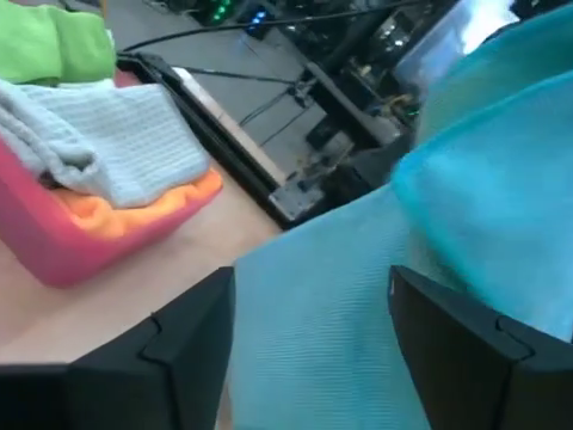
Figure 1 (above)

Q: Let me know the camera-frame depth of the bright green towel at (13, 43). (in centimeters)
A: 30.7
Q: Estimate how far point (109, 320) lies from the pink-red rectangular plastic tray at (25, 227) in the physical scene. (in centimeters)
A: 8.6
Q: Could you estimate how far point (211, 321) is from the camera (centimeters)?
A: 7.9
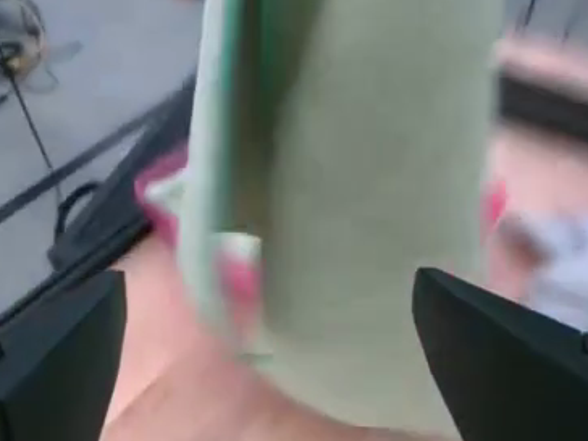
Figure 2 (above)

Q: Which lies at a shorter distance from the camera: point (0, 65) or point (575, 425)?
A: point (575, 425)
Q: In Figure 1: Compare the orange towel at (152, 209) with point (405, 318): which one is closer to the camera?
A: point (405, 318)
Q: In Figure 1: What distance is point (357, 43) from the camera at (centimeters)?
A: 103.8
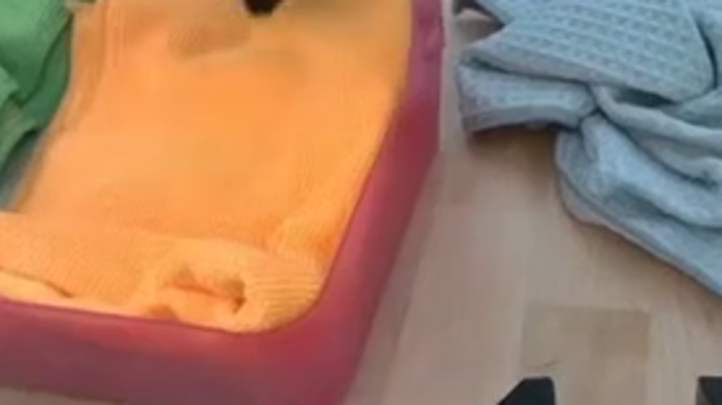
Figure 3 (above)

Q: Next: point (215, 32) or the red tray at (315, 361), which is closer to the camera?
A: red tray at (315, 361)
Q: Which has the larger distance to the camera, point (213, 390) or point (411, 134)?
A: point (411, 134)
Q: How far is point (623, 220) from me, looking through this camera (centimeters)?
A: 33.1
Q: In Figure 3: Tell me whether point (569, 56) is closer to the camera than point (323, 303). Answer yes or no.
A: no
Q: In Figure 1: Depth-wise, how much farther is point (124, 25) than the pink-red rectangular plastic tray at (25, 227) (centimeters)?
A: 257.3
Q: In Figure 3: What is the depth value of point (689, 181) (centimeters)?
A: 34.9
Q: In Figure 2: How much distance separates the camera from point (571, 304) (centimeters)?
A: 40.3
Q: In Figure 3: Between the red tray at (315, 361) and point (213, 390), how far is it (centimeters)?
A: 3.9
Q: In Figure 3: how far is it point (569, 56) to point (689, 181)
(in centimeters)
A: 7.6
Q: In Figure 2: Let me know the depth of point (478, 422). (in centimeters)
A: 9.1
